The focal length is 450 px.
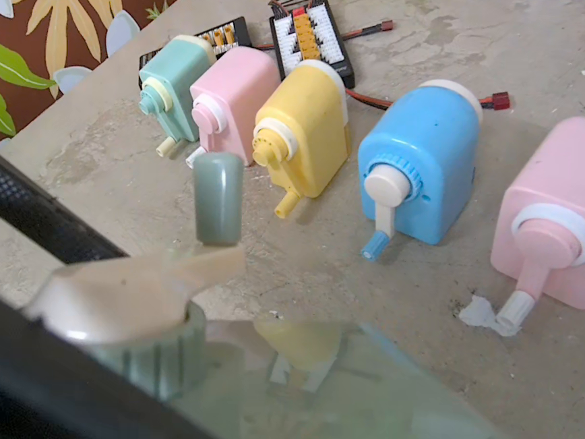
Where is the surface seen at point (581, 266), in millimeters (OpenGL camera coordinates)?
(144, -23, -282)

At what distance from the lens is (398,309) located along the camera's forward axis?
0.326 meters

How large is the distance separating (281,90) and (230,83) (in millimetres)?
56

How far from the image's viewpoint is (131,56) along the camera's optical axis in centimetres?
61.2

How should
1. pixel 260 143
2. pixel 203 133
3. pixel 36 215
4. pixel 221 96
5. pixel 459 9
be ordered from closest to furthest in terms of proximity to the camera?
pixel 36 215
pixel 260 143
pixel 221 96
pixel 203 133
pixel 459 9

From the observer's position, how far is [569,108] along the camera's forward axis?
411mm

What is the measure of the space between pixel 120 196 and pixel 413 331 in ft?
0.958

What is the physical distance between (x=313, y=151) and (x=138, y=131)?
0.797 feet

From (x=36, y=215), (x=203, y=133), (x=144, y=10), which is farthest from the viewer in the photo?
(x=144, y=10)

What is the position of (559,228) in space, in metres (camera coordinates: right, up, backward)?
(0.126, -0.004, -0.265)

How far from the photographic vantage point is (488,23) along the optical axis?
496 mm

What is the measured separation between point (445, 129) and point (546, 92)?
0.553 feet

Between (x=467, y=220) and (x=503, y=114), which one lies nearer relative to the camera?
(x=467, y=220)

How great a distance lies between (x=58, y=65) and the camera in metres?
0.623

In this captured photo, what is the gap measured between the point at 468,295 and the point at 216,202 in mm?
261

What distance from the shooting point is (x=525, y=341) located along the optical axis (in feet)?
1.001

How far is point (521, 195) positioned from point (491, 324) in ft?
0.264

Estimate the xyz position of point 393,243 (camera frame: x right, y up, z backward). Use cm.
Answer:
(6.8, -1.7, -35.8)

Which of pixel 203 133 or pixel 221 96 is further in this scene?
pixel 203 133

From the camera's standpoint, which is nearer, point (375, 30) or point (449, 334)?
point (449, 334)

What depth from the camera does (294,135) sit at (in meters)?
0.342

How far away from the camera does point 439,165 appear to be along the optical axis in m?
0.297

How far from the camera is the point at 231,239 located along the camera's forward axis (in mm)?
104
